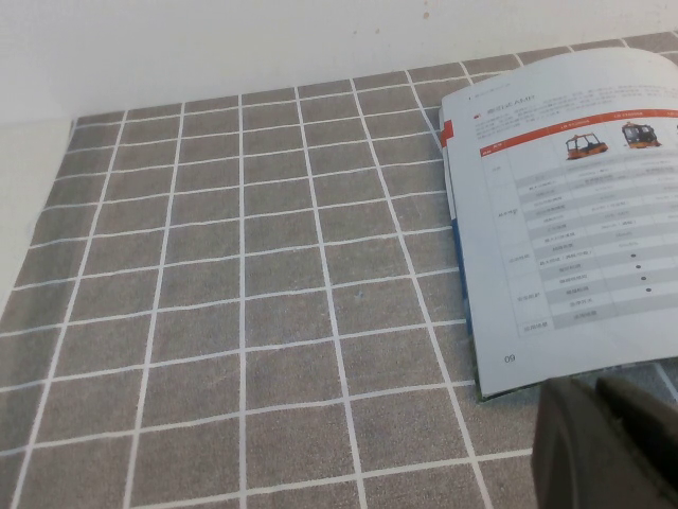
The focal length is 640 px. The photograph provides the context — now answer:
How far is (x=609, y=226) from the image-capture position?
0.358m

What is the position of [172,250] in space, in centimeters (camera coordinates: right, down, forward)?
(-10.8, -0.8, 42.5)

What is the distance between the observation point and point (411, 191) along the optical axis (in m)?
0.456

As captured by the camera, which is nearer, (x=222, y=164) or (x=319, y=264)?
(x=319, y=264)

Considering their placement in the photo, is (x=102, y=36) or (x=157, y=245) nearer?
(x=157, y=245)

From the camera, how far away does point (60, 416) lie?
1.071 feet

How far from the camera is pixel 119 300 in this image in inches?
15.38

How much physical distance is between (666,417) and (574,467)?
0.068ft

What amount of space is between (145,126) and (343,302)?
11.64 inches

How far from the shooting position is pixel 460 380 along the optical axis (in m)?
0.323

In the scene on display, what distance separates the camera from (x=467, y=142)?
0.471 meters

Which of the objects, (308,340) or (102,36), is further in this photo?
(102,36)

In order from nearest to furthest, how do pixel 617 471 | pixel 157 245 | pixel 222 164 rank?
pixel 617 471, pixel 157 245, pixel 222 164

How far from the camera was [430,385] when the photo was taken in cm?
32.2

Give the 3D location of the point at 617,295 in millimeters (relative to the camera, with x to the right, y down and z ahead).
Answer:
(144, 16, 329)

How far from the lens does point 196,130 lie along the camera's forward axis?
0.553 meters

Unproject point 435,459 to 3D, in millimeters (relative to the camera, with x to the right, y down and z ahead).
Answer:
(46, 88, 290)

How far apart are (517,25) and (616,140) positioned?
0.808ft

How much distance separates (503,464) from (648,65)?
0.332m

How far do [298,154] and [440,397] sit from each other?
260 mm

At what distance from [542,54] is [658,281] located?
0.354 metres

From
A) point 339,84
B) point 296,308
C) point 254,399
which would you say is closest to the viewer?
point 254,399

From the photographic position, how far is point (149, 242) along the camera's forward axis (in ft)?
1.425
